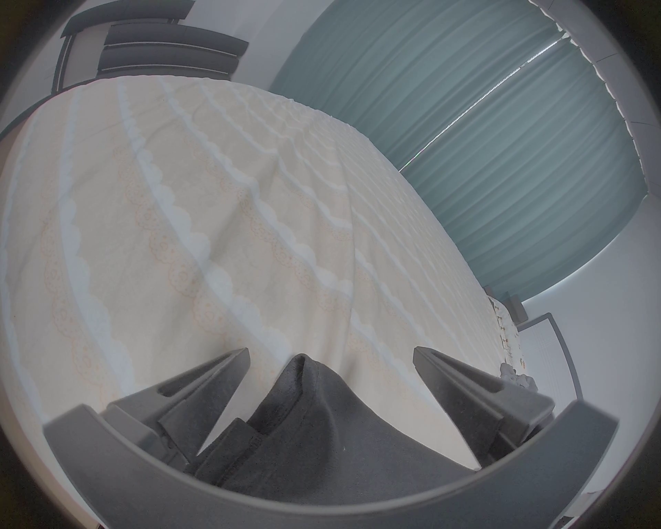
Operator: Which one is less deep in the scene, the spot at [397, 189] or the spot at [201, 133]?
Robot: spot at [201, 133]
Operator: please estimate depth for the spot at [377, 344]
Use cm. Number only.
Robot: 16.7
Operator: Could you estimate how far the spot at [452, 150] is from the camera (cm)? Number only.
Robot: 100.7
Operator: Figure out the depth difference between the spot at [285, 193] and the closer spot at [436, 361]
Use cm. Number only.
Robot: 12.1
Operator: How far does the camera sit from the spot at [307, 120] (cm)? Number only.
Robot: 41.3
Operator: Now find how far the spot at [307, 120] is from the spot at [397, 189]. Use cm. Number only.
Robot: 38.6
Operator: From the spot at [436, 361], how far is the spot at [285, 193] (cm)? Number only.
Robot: 20.2
